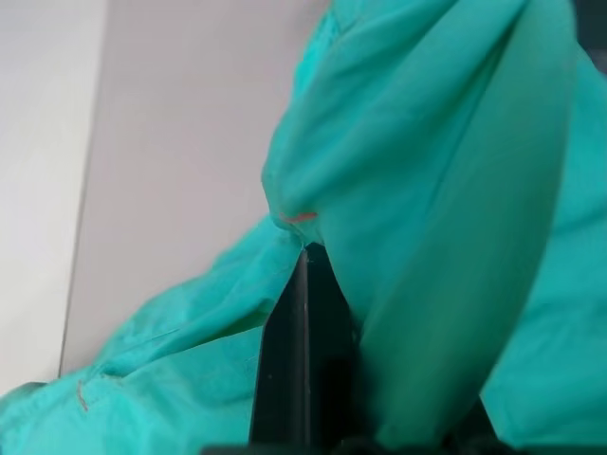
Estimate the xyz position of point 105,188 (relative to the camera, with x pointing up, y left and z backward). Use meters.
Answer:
(0.033, 0.155, -0.291)

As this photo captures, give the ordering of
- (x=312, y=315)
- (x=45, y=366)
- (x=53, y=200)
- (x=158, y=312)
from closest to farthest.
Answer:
(x=312, y=315), (x=158, y=312), (x=45, y=366), (x=53, y=200)

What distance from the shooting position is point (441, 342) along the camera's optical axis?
0.070m

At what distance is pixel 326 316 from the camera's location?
0.220 feet

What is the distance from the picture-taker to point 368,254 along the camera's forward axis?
7.4 centimetres

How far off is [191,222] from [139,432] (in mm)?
139

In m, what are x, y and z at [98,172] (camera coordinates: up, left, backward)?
(0.047, 0.166, -0.299)

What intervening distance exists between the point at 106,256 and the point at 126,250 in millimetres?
16

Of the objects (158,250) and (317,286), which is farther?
(158,250)

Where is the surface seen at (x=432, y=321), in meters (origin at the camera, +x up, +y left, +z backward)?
(-0.018, -0.025, -0.071)

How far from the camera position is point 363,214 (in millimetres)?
74

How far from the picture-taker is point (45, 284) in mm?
267

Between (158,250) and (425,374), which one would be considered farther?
(158,250)

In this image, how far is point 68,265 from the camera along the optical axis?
10.58 inches

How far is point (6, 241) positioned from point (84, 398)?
189 millimetres

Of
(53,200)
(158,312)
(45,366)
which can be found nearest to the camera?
(158,312)

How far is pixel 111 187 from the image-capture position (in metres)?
0.289

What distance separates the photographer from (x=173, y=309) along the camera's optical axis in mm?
183

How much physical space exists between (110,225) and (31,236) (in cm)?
7.2

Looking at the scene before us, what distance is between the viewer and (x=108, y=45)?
0.364 m

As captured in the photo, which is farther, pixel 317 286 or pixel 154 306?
pixel 154 306

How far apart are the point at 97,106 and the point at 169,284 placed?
19.8 cm
